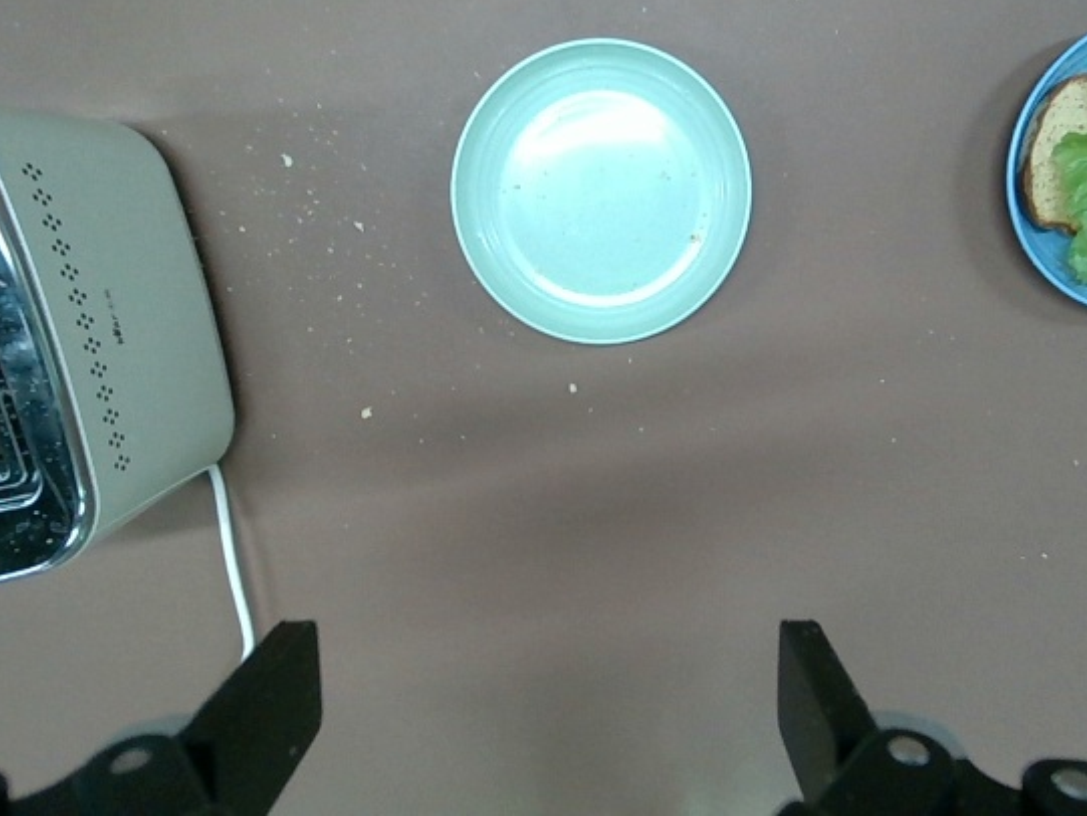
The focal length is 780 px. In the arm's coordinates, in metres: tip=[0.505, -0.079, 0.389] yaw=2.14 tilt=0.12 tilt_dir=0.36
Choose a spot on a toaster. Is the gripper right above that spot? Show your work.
Toaster: pixel (93, 398)
Where the gripper would land: (600, 315)
Error right in the picture ≈ -0.262 m
Error up in the picture ≈ -0.012 m
Picture right, in the arm's axes = (cos(yaw), sin(yaw)) = (cos(2.14), sin(2.14)) = (-0.539, 0.842)
Picture up, in the arm's axes = (-sin(yaw), cos(yaw)) = (-0.842, -0.539)
Move = error right × picture right + error up × picture up = -0.262 × (-0.539, 0.842) + (-0.012) × (-0.842, -0.539) = (0.151, -0.214) m
New position = tip + move = (0.505, -0.079) + (0.151, -0.214) = (0.656, -0.293) m
Length of the move = √(0.151² + (-0.214)²) = 0.262 m
Lined up (within 0.02 m)? 0.262 ≥ 0.02, so no
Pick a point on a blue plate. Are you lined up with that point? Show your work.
Blue plate: pixel (601, 171)
Where the gripper would land: (600, 315)
Error right in the picture ≈ 0.003 m
Error up in the picture ≈ 0.098 m
Picture right, in the arm's axes = (cos(yaw), sin(yaw)) = (cos(2.14), sin(2.14)) = (-0.539, 0.842)
Picture up, in the arm's axes = (-sin(yaw), cos(yaw)) = (-0.842, -0.539)
Move = error right × picture right + error up × picture up = 0.003 × (-0.539, 0.842) + 0.098 × (-0.842, -0.539) = (-0.084, -0.050) m
New position = tip + move = (0.505, -0.079) + (-0.084, -0.050) = (0.421, -0.129) m
Length of the move = √((-0.084)² + (-0.050)²) = 0.098 m
Lined up (within 0.02 m)? 0.098 ≥ 0.02, so no
